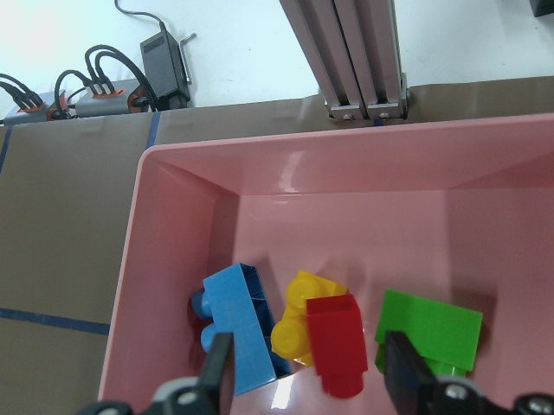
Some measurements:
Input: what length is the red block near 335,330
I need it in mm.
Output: About 61 mm.
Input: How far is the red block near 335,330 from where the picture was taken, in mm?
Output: About 232 mm.
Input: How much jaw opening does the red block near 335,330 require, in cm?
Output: My estimate is 3.0 cm.
